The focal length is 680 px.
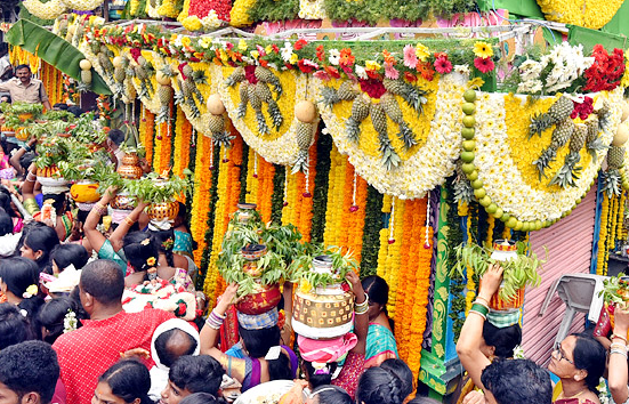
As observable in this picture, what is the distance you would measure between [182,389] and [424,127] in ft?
7.52

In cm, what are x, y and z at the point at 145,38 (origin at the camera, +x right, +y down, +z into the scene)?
(-213, -214, 929)

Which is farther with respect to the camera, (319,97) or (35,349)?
(319,97)

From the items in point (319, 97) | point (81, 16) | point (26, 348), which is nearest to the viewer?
point (26, 348)

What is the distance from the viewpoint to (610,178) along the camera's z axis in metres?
6.21

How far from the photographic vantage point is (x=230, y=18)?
319 inches

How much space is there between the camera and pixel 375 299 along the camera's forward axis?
5336 millimetres

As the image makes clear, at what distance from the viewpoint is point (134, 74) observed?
33.8ft

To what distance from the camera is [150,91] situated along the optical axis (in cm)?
995

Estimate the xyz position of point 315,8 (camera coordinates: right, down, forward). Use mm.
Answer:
(23, -1825, 6444)

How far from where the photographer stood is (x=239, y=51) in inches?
260

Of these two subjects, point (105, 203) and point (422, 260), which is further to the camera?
point (105, 203)

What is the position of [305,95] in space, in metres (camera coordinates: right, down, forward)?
(-0.06, -0.93, 6.00)

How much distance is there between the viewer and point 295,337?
6.08 metres

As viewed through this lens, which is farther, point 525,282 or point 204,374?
point 525,282

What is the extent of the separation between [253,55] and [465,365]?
356cm

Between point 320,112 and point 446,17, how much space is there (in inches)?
53.0

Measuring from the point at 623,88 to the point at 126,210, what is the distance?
17.1 feet

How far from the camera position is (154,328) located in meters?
4.74

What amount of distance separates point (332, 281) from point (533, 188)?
163cm

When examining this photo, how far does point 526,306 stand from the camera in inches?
237

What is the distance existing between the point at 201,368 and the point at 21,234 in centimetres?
394

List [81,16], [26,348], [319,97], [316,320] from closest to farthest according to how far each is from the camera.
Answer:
1. [26,348]
2. [316,320]
3. [319,97]
4. [81,16]
